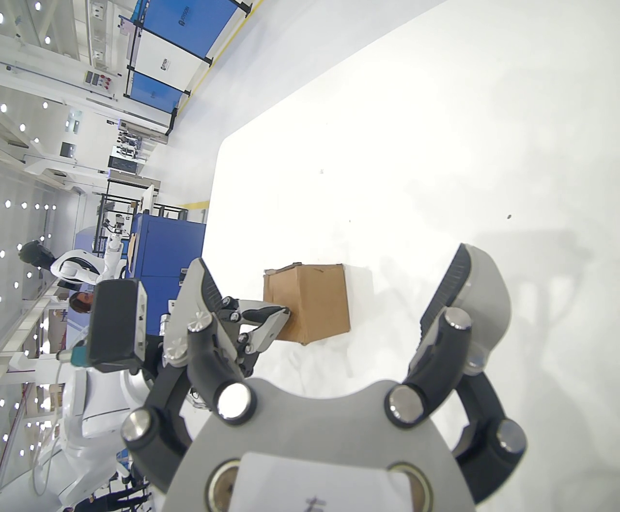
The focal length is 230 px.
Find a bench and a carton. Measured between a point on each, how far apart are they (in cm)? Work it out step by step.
Bench: at (411, 145), depth ~ 26.2 cm
Carton: at (310, 303), depth ~ 26.5 cm
Difference across the image ~ 21.2 cm
Depth difference = 26.5 - 26.2 = 0.3 cm
Distance = sqrt(difference across the image**2 + depth difference**2) = sqrt(21.2**2 + 0.3**2) = 21.2 cm
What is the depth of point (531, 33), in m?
0.185
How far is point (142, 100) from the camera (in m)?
4.605
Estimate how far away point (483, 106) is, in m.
0.212
